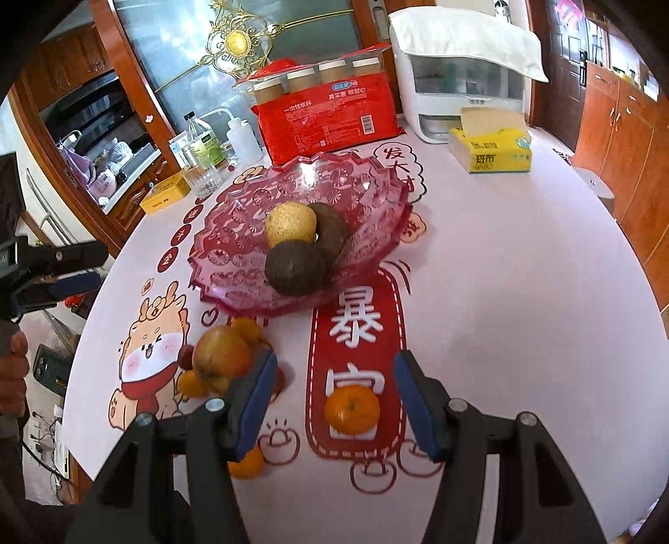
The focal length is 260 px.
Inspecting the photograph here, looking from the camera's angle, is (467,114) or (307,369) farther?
(467,114)

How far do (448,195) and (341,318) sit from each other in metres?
0.248

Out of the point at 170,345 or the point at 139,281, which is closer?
the point at 170,345

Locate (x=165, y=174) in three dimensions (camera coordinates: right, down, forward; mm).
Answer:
(-1223, -818, 1412)

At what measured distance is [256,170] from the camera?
536 millimetres

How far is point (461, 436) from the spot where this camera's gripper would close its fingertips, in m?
0.079

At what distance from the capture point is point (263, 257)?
13.56 inches

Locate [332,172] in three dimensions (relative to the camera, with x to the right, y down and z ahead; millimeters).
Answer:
(-4, -170, 350)

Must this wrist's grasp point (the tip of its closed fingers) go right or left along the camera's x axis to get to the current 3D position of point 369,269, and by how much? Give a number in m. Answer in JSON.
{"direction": "right", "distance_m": 0.027}

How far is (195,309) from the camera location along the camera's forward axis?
1.081 feet

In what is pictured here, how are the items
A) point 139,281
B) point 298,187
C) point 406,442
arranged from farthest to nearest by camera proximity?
point 139,281 → point 298,187 → point 406,442

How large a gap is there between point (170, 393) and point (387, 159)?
51.6 cm

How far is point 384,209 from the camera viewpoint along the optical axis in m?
0.284

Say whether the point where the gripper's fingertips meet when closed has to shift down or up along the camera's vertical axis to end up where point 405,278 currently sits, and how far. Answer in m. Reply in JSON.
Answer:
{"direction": "up", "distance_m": 0.047}

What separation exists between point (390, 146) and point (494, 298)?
37.9 centimetres

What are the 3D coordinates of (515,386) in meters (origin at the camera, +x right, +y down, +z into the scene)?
(0.169, 0.091, 0.183)

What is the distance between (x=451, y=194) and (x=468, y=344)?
235 mm

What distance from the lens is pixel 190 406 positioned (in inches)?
9.68

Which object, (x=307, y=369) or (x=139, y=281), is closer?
(x=307, y=369)

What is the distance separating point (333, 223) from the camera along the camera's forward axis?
304 mm

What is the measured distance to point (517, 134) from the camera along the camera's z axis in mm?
298

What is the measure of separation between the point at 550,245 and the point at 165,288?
0.603 m

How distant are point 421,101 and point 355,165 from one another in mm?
210

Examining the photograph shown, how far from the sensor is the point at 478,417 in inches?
2.59

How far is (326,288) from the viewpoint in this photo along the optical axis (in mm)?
214

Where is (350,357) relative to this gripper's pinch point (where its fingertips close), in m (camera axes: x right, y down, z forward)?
(0.014, 0.031, 0.113)

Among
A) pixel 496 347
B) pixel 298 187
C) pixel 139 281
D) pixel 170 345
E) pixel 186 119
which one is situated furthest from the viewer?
pixel 186 119
